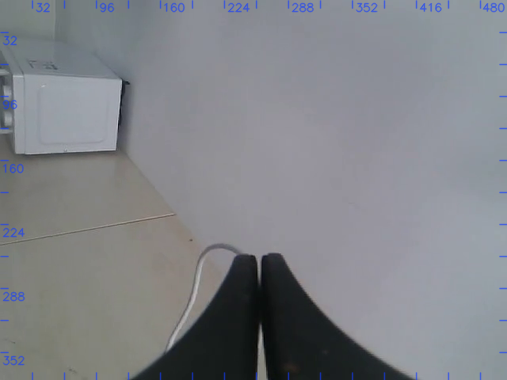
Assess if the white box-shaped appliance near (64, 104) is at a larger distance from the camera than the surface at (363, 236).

Yes.

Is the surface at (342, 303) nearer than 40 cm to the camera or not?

No.

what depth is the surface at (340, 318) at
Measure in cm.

~65.6 cm.

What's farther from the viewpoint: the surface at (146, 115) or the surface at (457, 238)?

The surface at (146, 115).

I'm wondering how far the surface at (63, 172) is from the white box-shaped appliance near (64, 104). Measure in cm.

~20.5 cm.

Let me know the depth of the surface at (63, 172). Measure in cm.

~117.1 cm.

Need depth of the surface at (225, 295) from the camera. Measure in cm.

~9.1 cm.

